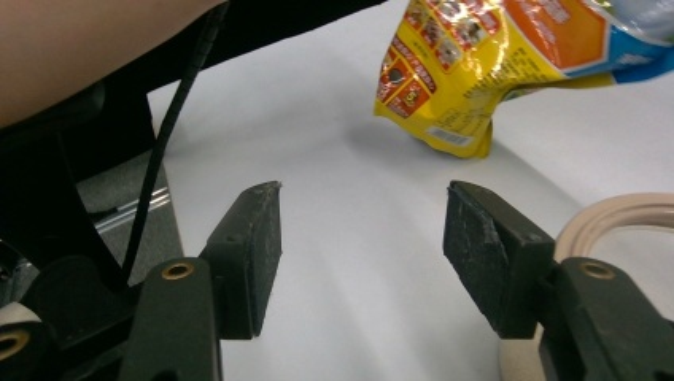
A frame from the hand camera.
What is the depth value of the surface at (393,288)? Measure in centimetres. 21.0 cm.
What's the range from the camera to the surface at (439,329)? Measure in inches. 7.5 in.
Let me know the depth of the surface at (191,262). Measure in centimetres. 6.9 cm.
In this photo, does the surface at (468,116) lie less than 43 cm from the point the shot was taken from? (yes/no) Yes.
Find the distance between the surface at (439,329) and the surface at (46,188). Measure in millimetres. 349 mm.
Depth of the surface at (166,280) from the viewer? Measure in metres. 0.064 m.
